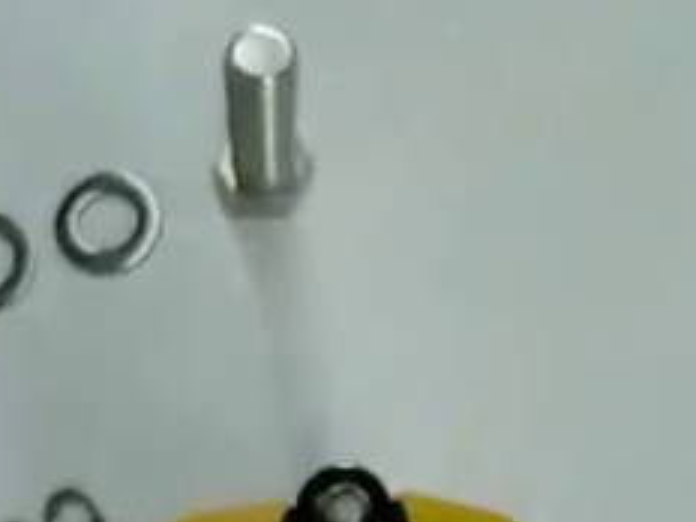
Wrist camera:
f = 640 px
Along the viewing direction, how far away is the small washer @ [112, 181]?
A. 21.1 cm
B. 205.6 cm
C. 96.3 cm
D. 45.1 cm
A
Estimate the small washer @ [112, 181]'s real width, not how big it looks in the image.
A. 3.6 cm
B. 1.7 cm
A
